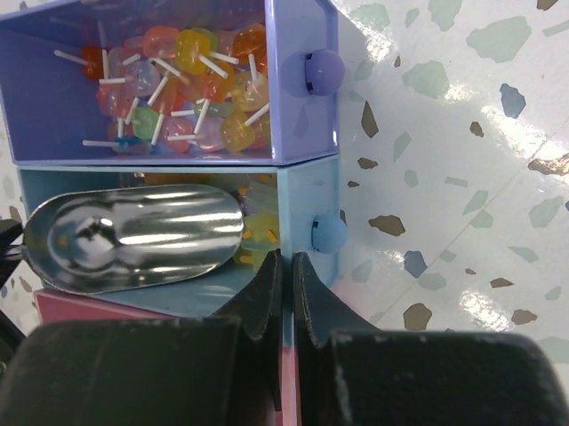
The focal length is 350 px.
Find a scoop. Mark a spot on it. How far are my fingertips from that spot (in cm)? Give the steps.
Where the fingertips would meet: pixel (288, 260), depth: about 14.9 cm
Scoop: pixel (95, 241), depth: about 18.7 cm
Ahead = object depth - fingertip depth = 18.7 - 14.9 = 3.8 cm
Right of the fingertips: about -10.4 cm
Down from the fingertips: about -0.5 cm
Distance = sqrt(ahead^2 + right^2 + down^2) = sqrt(3.8^2 + (-10.4)^2 + (-0.5)^2) = 11.1 cm
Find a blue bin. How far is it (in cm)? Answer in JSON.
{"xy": [52, 113], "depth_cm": 20.5}
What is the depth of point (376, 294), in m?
0.205
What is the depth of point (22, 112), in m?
0.192
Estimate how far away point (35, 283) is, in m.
0.344
